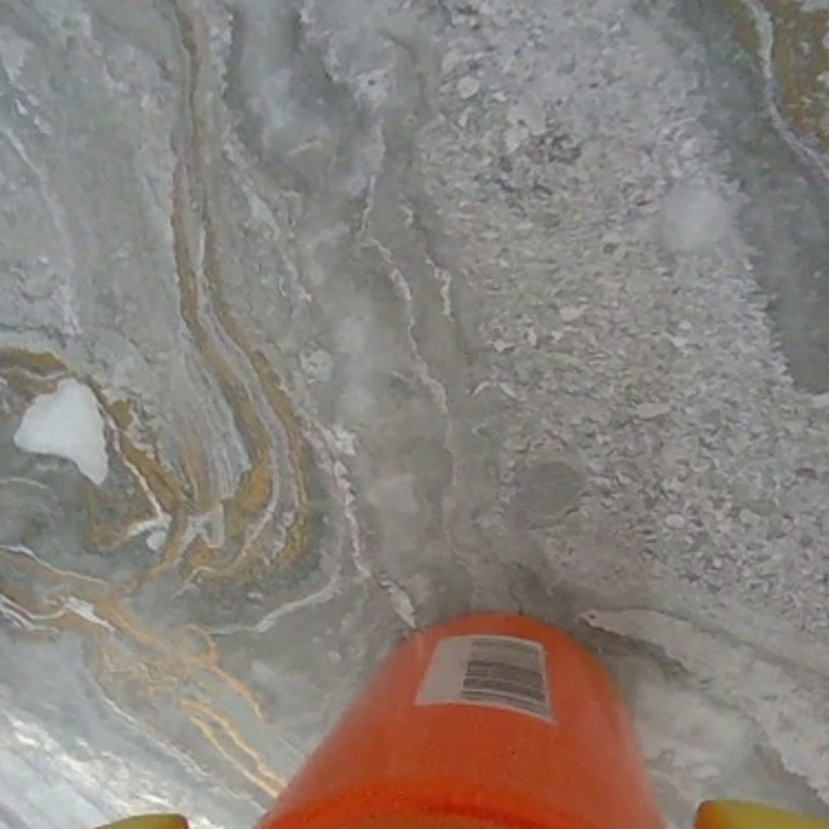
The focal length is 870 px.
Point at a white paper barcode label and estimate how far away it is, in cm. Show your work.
Location: (477, 670)
Opposite edges: (428, 666), (547, 680)
Size in the image = √((547 - 428)² + (680 - 666)²) = 120 px
Physical size ≈ 1.8 cm
Depth = focal length · physical size / size in the image = 870 · 1.8 / 120 = 13.1 cm
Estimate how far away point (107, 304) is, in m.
0.172
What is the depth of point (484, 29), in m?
0.158
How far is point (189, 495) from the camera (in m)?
0.172
